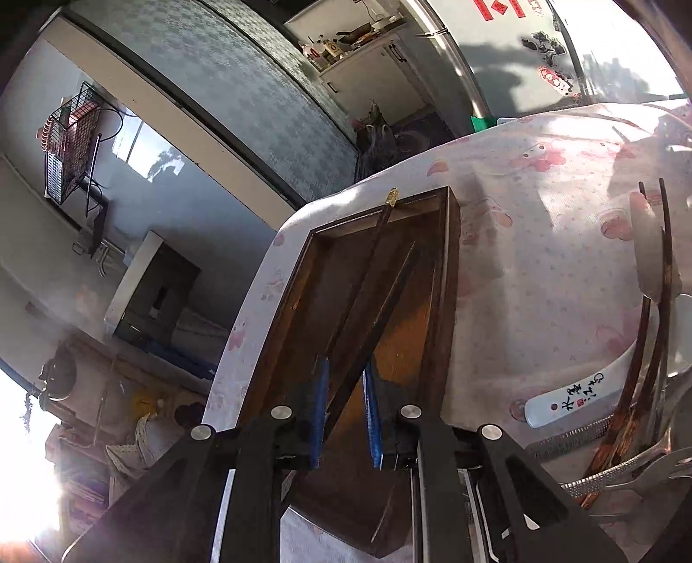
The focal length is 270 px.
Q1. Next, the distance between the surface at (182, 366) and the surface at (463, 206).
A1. 109.4 cm

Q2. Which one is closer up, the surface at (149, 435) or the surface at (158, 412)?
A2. The surface at (149, 435)

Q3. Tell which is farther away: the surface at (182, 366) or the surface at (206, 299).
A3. The surface at (206, 299)

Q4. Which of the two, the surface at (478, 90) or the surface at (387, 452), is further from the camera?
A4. The surface at (478, 90)

